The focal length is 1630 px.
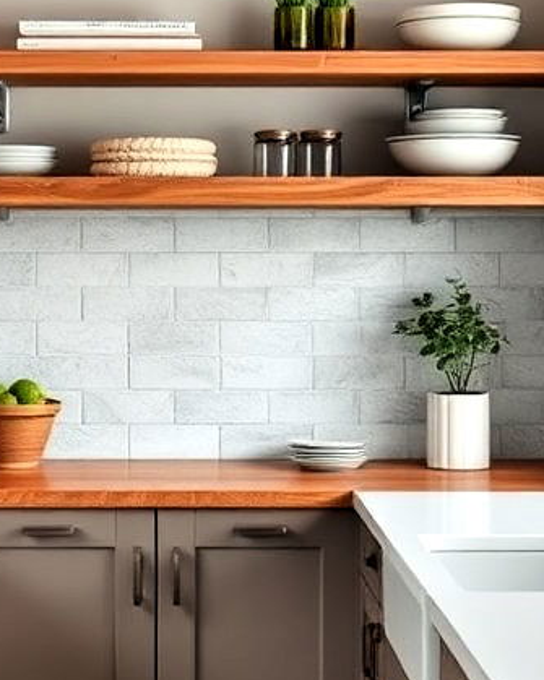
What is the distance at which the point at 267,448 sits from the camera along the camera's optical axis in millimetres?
4487

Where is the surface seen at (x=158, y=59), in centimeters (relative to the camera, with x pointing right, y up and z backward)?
(-28, 70, -403)

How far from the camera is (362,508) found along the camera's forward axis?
367 cm

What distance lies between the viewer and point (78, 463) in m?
4.35

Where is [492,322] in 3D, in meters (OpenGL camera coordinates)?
(0.60, 0.05, -4.52)

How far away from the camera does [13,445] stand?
4177 millimetres

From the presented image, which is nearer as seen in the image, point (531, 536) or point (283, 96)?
point (531, 536)

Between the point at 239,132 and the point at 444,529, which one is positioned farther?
the point at 239,132

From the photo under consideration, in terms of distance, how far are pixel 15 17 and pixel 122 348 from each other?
3.11ft

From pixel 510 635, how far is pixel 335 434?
7.24 ft

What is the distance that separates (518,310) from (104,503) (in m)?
1.35

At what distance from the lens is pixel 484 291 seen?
4513mm

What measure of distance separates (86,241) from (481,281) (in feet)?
3.57

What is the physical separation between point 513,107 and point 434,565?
1918mm

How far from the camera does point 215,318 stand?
14.6ft

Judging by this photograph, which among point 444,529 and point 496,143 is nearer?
point 444,529

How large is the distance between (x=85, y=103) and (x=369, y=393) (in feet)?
3.65

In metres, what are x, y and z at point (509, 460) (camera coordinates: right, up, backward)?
(0.65, -0.33, -4.54)

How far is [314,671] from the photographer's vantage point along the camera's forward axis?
3916 millimetres

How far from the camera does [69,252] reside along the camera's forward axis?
4.43m

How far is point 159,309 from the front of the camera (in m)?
4.45
